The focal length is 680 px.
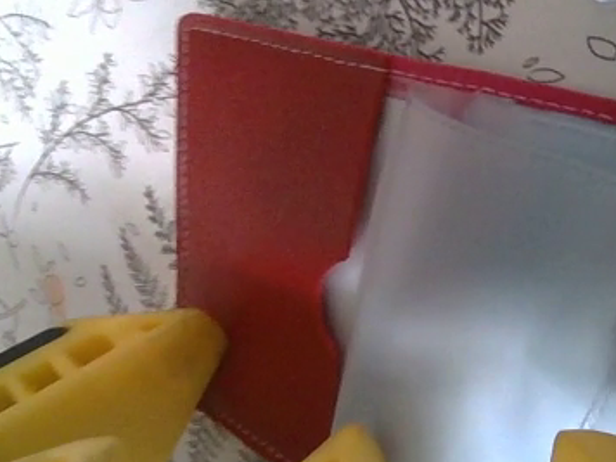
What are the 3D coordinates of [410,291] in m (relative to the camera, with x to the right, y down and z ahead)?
(0.020, 0.012, 0.131)

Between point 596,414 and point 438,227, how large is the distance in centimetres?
4.2

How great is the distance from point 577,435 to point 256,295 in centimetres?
9.4

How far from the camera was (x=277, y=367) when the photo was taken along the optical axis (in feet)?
0.55

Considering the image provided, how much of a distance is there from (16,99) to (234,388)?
13.0 centimetres

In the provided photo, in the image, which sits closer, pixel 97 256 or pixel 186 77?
pixel 186 77

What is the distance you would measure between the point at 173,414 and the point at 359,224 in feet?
0.24

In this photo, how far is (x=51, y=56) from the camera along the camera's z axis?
0.21 m

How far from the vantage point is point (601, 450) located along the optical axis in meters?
0.08

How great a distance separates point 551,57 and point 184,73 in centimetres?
9.6

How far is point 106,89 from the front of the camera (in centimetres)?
19.7

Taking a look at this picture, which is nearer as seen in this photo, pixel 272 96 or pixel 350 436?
pixel 350 436

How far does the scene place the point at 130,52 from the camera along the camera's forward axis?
0.611ft

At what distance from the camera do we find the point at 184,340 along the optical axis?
16.9cm

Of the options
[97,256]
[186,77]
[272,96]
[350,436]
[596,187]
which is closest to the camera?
[596,187]

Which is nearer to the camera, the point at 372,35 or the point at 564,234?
the point at 564,234

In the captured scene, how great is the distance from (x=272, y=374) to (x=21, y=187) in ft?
0.42

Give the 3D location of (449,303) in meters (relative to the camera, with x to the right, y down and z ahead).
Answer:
(0.026, 0.014, 0.126)

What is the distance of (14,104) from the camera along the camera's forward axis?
235mm

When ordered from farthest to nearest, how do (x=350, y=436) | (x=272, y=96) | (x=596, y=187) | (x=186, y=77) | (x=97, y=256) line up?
(x=97, y=256) > (x=186, y=77) > (x=272, y=96) > (x=350, y=436) > (x=596, y=187)

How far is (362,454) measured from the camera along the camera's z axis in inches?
4.90

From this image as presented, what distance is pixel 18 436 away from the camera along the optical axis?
0.15 meters

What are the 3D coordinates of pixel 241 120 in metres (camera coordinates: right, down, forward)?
(-0.016, -0.026, 0.160)
